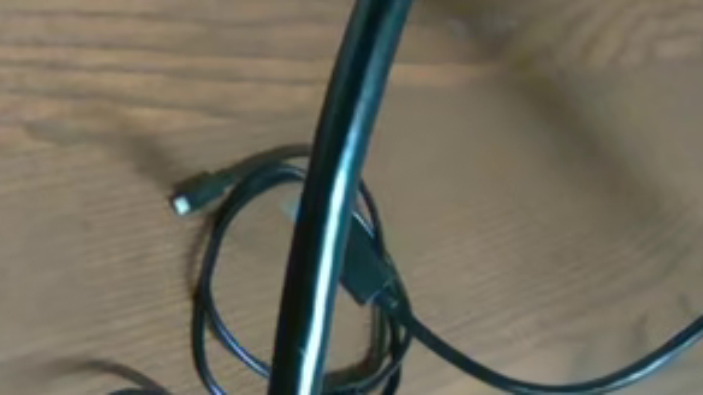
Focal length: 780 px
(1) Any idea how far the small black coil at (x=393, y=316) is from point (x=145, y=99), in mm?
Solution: Straight line: 168 mm.
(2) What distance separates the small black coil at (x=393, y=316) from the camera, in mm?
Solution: Around 413 mm.
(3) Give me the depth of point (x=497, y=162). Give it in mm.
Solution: Approximately 518 mm.
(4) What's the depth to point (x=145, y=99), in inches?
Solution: The camera is 14.0 in from point (x=145, y=99).
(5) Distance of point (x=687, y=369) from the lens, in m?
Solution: Roughly 0.587 m from the viewpoint.
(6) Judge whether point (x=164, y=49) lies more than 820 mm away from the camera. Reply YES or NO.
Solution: NO
